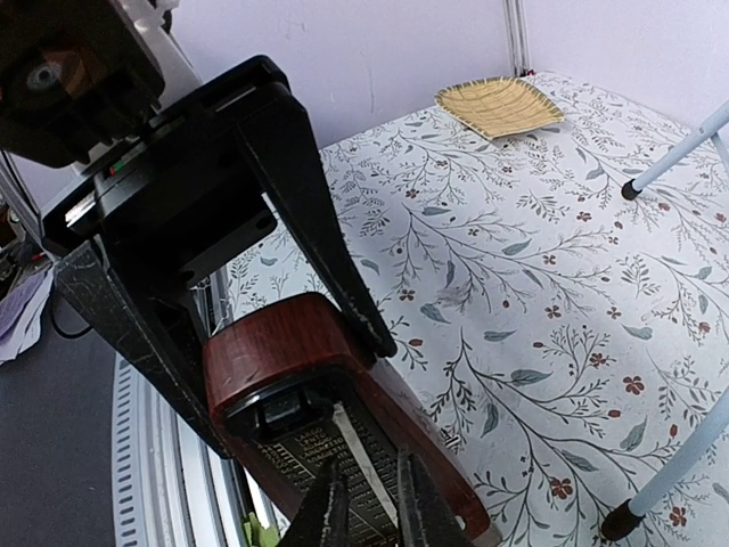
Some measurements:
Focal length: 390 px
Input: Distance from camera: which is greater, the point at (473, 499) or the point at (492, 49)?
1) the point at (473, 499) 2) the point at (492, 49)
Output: 2)
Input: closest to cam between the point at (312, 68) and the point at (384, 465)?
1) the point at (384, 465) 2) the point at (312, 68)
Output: 1)
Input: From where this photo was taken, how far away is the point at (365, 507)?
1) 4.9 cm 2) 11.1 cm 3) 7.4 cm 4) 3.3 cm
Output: 2)
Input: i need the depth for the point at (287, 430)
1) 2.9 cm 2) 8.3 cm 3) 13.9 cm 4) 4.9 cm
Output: 2)
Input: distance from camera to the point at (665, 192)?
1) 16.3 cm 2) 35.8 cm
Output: 2)
